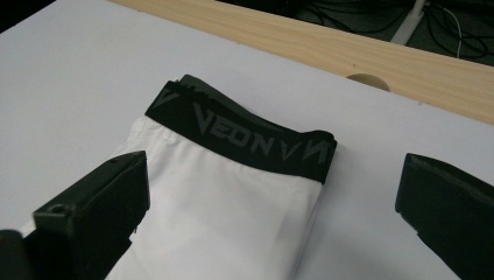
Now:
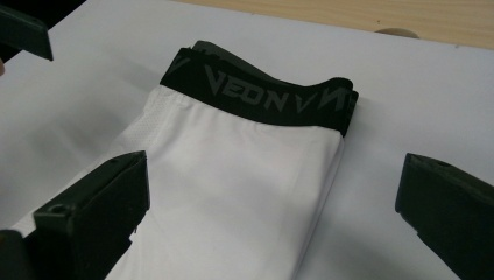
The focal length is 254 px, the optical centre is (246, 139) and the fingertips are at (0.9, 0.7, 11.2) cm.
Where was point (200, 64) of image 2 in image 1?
[189, 102]
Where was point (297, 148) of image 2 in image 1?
[282, 196]
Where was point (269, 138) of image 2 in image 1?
[255, 182]
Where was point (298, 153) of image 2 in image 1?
[283, 201]
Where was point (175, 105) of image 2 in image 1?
[161, 140]
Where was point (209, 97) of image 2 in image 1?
[196, 135]
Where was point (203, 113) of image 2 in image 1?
[190, 151]
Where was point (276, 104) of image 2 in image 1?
[262, 148]
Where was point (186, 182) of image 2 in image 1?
[172, 221]
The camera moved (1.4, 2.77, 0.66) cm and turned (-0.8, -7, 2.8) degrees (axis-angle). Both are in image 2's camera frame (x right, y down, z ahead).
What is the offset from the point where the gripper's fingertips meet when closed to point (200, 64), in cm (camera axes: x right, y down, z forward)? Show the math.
Match in image 1: (189, 102)
Lens distortion: small
With the camera's turn undone = (189, 102) rotated by (0.8, 7, -2.8) degrees = (219, 101)
Parallax in y = 101 − 64 = 37 px
Pixels from centre = 101 − 139 = -38 px
Depth = (focal length × move down − pixels from centre × move ahead) ÷ parallax = (254 × 2.77 − (-38) × 0.66) ÷ 37 = (703.58 − (-25.08)) ÷ 37 = 728.66 ÷ 37 = 19.7 cm
Right of the camera = (x − centre x) × depth ÷ focal length = (200 − 246) × 19.7 ÷ 254 = -3.6 cm
Down from the camera = (y − centre y) × depth ÷ focal length = (64 − 139) × 19.7 ÷ 254 = -5.8 cm
From the fingertips = (right, down, depth) − fingertips = (-3.6, -5.8, 19.7) − (0.9, 0.7, 11.2) = (-4.5, -6.5, 8.5) cm
Would the fingertips close on that exact spot? no
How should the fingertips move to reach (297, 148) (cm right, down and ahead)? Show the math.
Match in image 1: (282, 196)
Lens distortion: small
With the camera's turn undone = (282, 196) rotated by (0.8, 7, -2.8) degrees = (317, 191)
Parallax in y = 191 − 148 = 43 px
Pixels from centre = 191 − 139 = 52 px
Depth = (focal length × move down − pixels from centre × move ahead) ÷ parallax = (254 × 2.77 − 52 × 0.66) ÷ 43 = (703.58 − 34.32) ÷ 43 = 669.26 ÷ 43 = 15.6 cm
Right of the camera = (x − centre x) × depth ÷ focal length = (297 − 246) × 15.6 ÷ 254 = 3.1 cm
Down from the camera = (y − centre y) × depth ÷ focal length = (148 − 139) × 15.6 ÷ 254 = 0.6 cm
From the fingertips = (right, down, depth) − fingertips = (3.1, 0.6, 15.6) − (0.9, 0.7, 11.2) = (2.2, -0.1, 4.4) cm
Would the fingertips close on that exact spot? no
